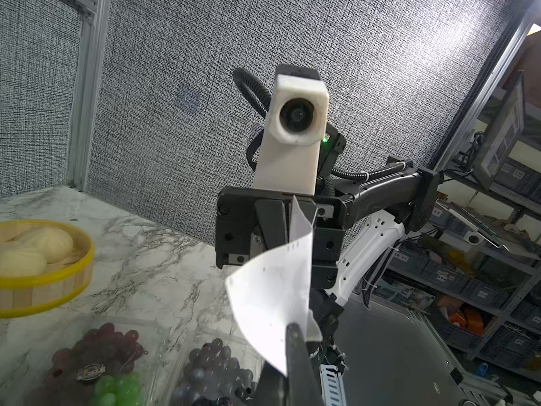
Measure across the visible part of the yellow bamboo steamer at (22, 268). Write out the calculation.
Real span: about 15.9 cm
Endpoints: (22, 220), (22, 315)
Apparent span = 315 - 220 = 95 px
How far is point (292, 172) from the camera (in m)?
0.165
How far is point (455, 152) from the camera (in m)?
0.632
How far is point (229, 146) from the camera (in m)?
0.675
